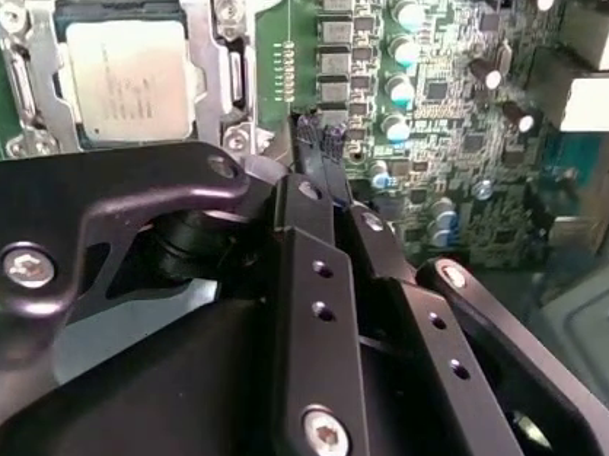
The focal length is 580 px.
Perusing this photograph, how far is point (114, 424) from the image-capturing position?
0.205ft

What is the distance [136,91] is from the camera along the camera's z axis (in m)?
0.19

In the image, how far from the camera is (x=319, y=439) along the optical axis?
6.6 centimetres

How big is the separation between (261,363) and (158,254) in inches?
1.62

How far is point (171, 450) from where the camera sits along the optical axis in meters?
0.06

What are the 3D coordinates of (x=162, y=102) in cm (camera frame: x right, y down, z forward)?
(-4.8, -4.2, 19.0)

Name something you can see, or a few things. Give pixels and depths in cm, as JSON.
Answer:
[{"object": "cpu cover", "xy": [38, 83], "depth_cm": 18.4}]

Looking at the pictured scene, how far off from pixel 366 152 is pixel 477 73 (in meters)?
0.05

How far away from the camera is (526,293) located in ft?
0.80

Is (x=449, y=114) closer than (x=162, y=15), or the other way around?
(x=162, y=15)

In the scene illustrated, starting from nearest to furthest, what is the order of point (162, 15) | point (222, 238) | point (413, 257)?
1. point (222, 238)
2. point (162, 15)
3. point (413, 257)

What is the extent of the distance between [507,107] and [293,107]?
76 mm

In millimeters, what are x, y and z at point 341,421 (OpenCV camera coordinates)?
(4, 22, 69)

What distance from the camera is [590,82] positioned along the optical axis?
174 millimetres

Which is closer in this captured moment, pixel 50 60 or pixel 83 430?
pixel 83 430

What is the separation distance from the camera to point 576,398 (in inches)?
4.03

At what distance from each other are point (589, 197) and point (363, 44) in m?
0.10

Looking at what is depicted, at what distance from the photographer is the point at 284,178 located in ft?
0.41
